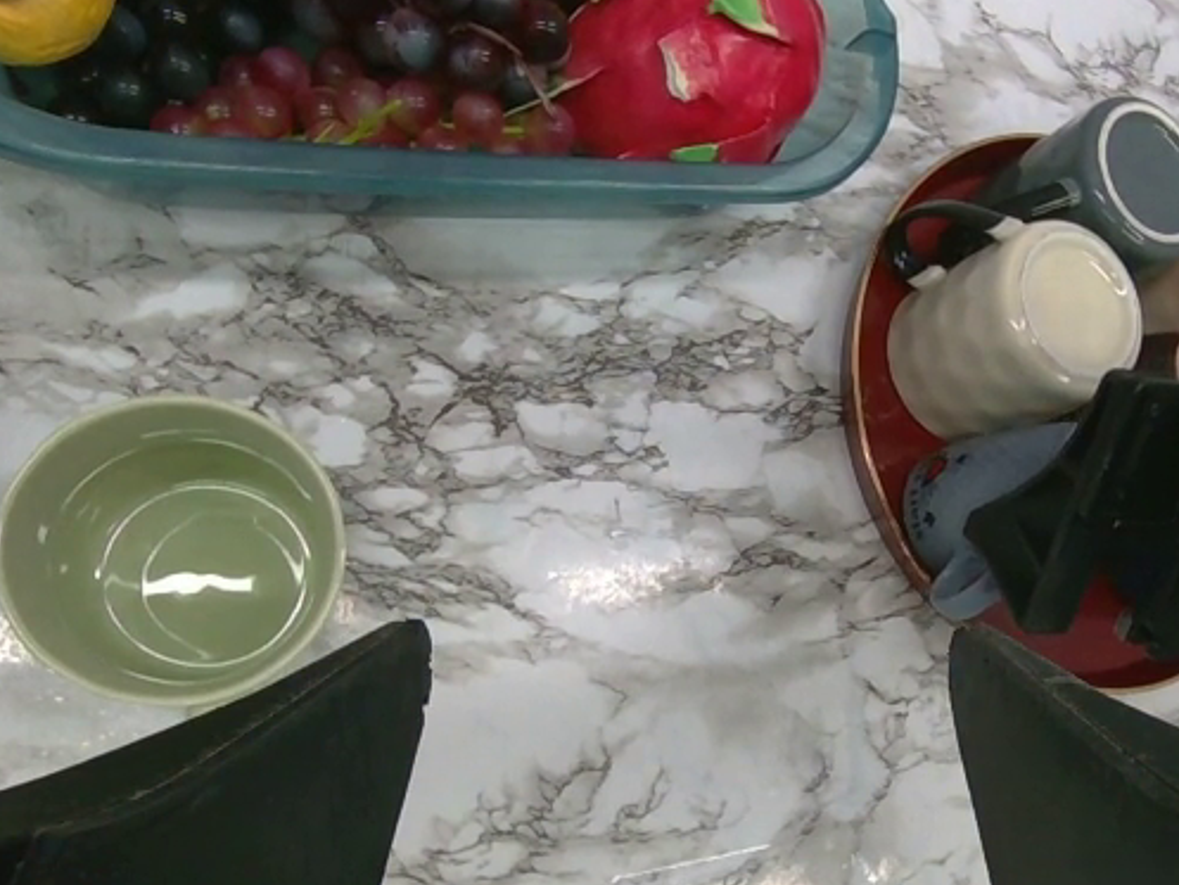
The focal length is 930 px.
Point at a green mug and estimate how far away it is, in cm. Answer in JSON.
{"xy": [167, 542], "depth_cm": 32.7}
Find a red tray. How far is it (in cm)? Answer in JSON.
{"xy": [886, 435], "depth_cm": 45.8}
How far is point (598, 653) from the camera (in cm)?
39.0
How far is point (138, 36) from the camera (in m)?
0.309
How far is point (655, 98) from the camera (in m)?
0.352
